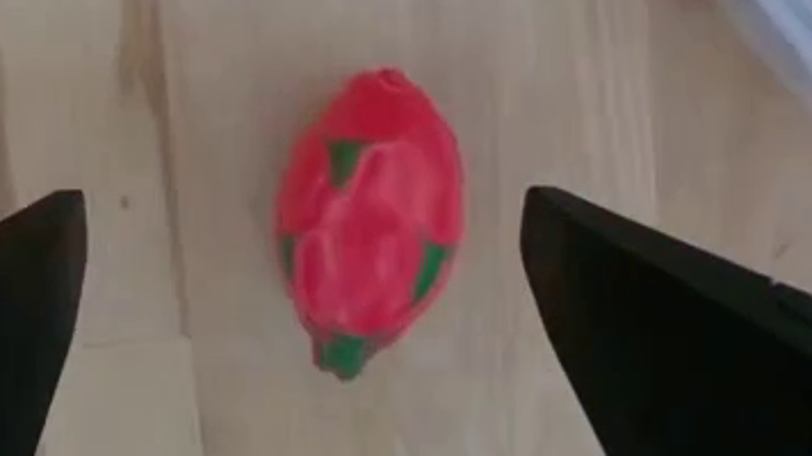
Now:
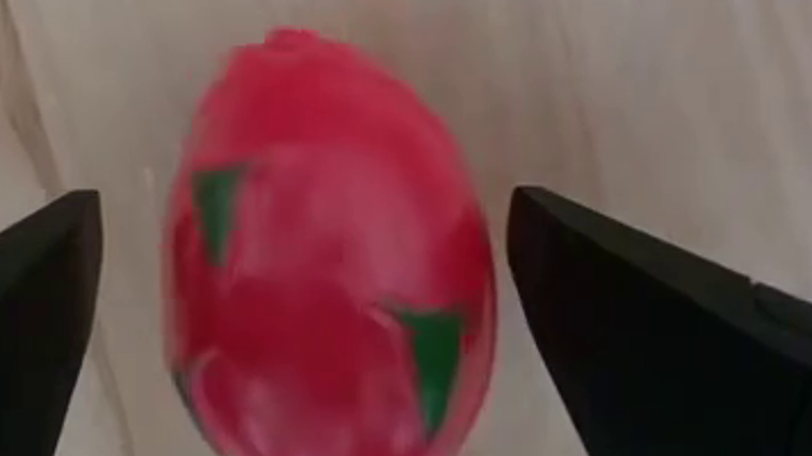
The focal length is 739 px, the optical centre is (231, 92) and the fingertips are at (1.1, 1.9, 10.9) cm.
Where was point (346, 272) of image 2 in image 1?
[402, 211]
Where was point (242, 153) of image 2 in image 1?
[360, 134]
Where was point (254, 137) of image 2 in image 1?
[369, 128]
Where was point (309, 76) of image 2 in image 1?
[403, 101]
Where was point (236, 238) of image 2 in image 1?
[353, 178]
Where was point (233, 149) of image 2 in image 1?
[354, 131]
